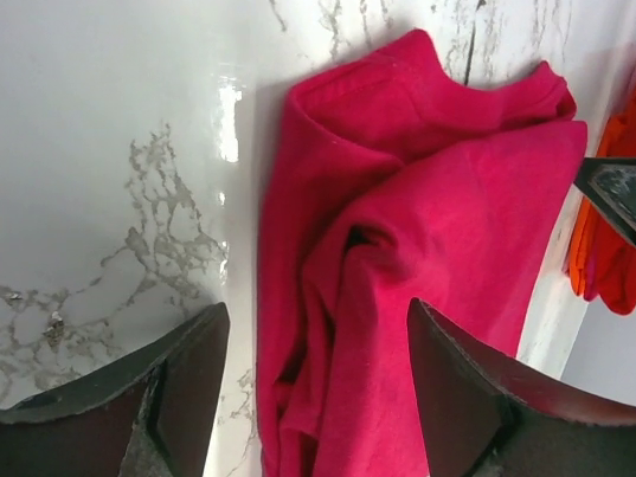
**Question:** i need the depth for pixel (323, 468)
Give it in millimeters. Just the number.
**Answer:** 179

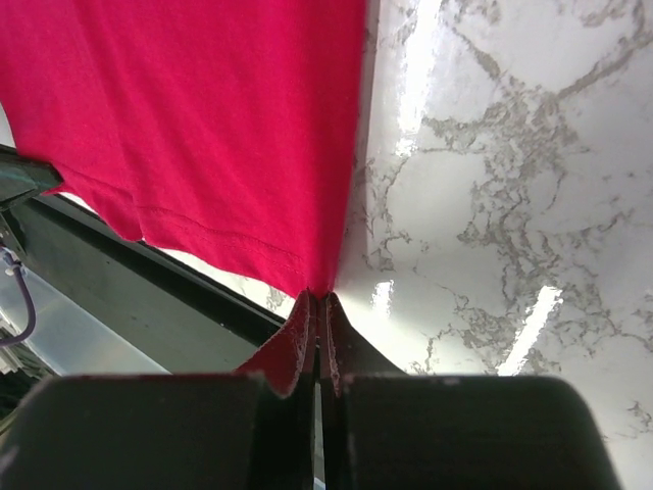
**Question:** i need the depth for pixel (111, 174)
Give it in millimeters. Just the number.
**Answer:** 199

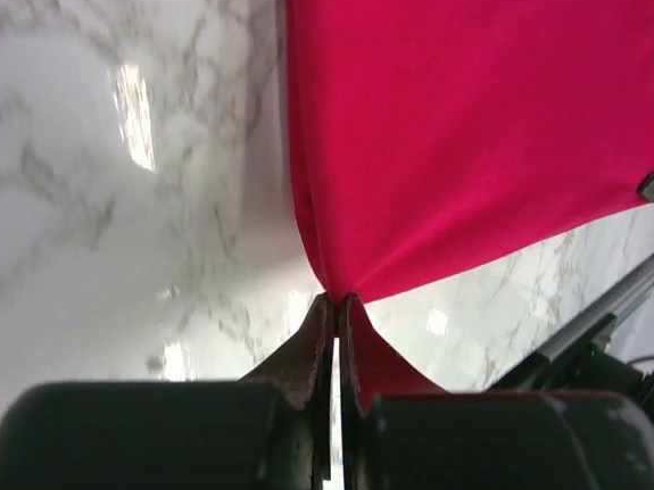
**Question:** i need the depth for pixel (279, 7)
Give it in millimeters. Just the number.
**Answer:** 128

